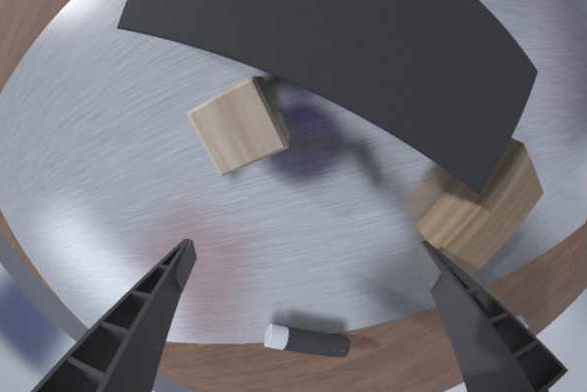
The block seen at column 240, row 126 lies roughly 5 centimeters from the fingertips.
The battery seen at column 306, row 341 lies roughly 11 centimeters from the fingertips.
